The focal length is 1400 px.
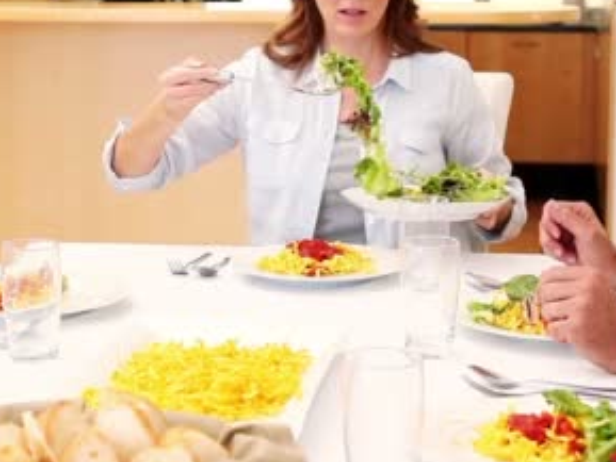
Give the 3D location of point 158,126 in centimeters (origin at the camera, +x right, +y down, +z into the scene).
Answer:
(-27, -19, 249)

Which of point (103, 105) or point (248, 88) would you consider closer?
point (248, 88)

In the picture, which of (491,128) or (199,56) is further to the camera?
(199,56)

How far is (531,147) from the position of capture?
701 cm

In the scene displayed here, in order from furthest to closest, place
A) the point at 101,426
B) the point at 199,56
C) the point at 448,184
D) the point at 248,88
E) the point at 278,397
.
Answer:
the point at 199,56 → the point at 248,88 → the point at 448,184 → the point at 278,397 → the point at 101,426

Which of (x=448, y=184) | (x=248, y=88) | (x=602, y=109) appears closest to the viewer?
(x=448, y=184)

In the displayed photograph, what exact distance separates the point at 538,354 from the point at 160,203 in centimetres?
279

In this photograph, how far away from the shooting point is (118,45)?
14.2 feet

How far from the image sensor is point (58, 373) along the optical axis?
1.66 metres

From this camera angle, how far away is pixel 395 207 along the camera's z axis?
2195 millimetres

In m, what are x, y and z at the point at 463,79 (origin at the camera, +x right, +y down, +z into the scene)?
(0.31, -0.31, 2.81)

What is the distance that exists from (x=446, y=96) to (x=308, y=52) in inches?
11.4

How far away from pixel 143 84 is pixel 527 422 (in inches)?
122

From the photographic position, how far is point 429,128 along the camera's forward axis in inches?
108

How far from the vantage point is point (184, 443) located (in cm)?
119

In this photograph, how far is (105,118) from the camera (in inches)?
172

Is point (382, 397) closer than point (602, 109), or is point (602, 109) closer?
point (382, 397)

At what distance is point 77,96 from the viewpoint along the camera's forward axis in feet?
14.4

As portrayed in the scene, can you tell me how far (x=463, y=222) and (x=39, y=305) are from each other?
1.03 meters

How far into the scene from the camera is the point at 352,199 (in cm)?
227

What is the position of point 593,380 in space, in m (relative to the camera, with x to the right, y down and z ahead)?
(0.34, 0.18, 1.64)

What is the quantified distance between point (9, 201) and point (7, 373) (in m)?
2.91

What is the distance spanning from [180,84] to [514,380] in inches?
36.2
